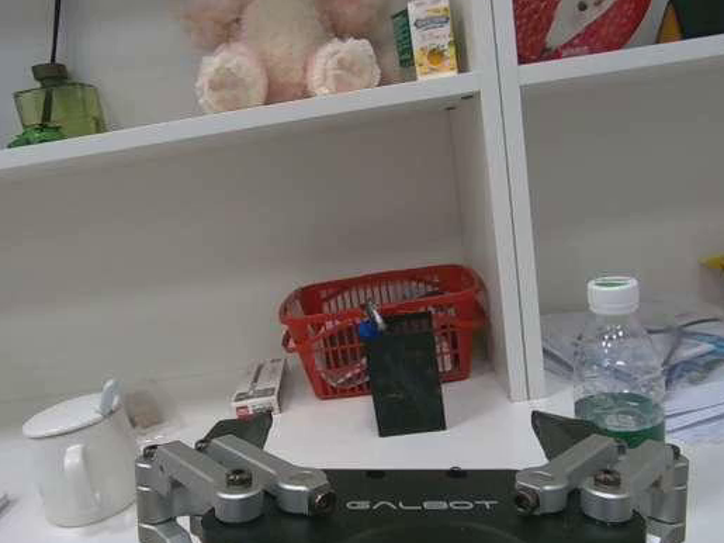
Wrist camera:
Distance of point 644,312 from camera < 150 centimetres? yes
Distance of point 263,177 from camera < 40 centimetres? no
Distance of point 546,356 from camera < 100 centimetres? yes
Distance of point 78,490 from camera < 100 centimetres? yes
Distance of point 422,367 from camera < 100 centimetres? yes
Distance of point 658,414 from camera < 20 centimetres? no
